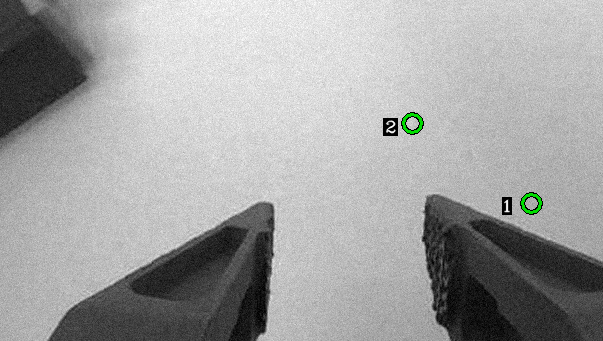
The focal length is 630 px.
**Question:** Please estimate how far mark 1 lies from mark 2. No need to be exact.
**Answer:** It's about 92mm.

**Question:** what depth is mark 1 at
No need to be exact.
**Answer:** 405mm or so.

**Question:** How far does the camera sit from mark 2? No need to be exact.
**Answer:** 426mm from the camera.

